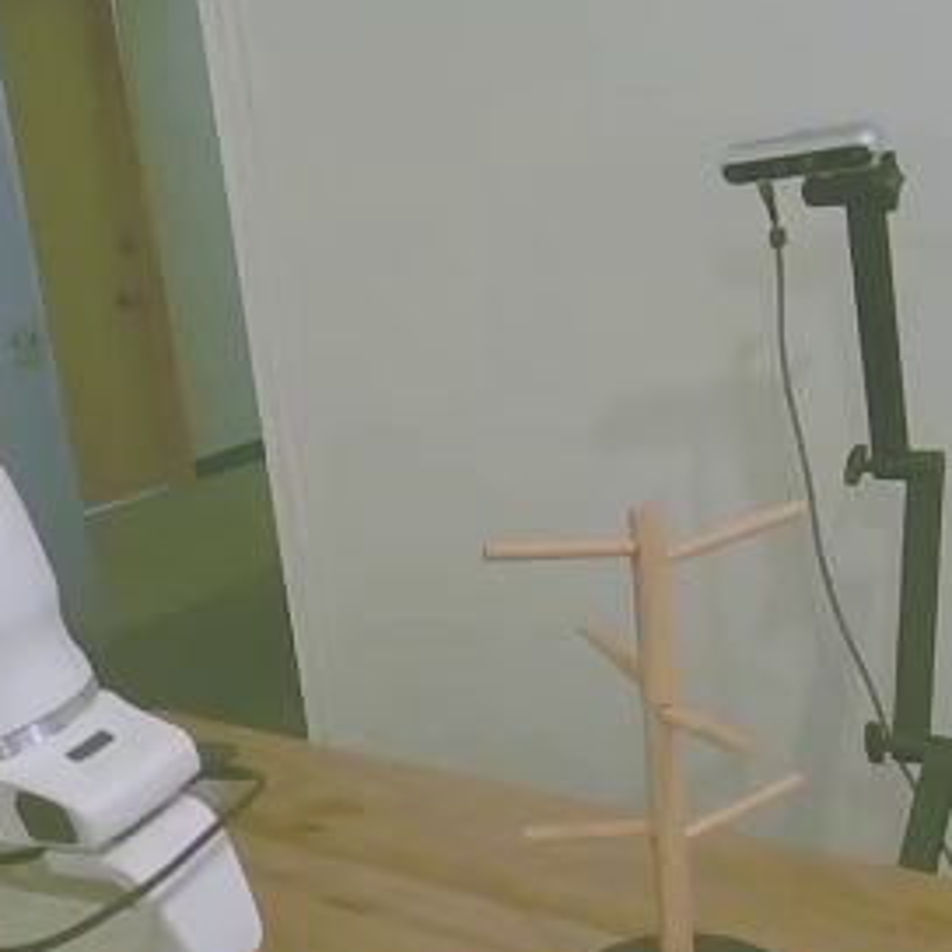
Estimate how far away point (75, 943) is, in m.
0.62
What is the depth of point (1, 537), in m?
0.57
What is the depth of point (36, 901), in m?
0.62
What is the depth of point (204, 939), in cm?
55.9
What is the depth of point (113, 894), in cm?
58.4
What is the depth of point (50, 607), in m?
0.58
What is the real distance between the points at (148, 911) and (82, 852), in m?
0.04
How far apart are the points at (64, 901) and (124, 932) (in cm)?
3.8
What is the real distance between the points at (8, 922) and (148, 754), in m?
0.15
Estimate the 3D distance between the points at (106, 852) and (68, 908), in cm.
7.2
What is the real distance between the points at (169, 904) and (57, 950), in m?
0.11
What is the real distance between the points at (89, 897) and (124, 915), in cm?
2.2
